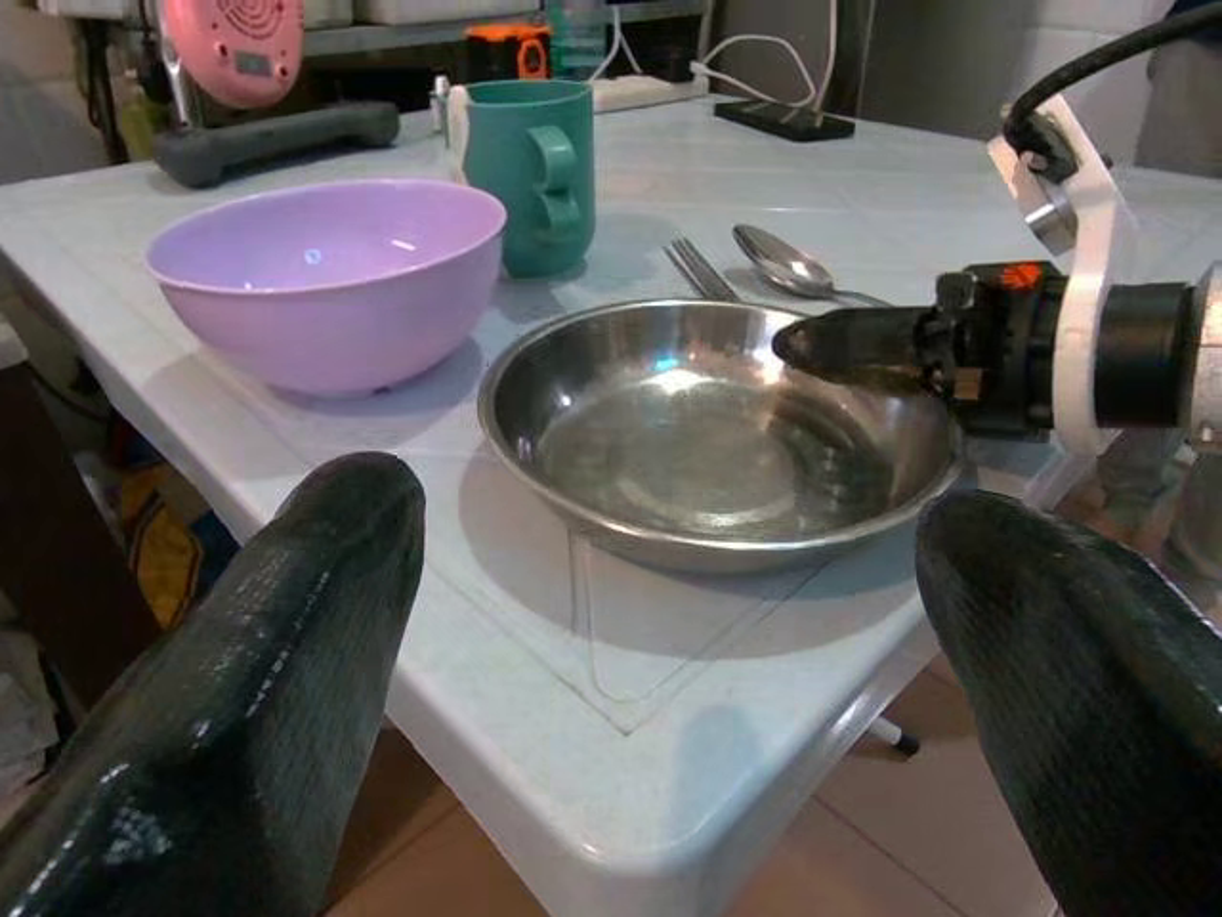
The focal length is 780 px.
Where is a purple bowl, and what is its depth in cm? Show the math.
Position in the image: (333, 291)
Edges: (173, 308), (496, 272)
Apparent size = √((496 - 173)² + (308 - 272)²) = 325 px
Real size ≈ 11.9 cm
Depth = focal length · real size / apparent size = 780 · 11.9 / 325 = 28.6 cm
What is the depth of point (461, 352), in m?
0.357
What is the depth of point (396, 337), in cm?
29.0
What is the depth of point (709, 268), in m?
0.424
